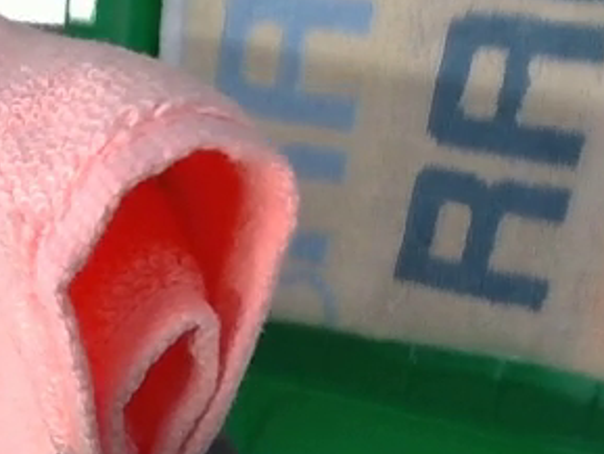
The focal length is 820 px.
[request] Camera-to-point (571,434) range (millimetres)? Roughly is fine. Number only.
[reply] 266
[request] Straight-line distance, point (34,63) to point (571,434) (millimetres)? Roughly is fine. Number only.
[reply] 212
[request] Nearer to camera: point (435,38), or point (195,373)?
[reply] point (195,373)
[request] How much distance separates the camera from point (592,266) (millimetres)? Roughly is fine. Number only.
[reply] 234
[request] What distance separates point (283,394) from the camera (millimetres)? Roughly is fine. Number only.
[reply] 274
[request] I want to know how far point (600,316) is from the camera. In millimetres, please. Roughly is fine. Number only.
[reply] 235
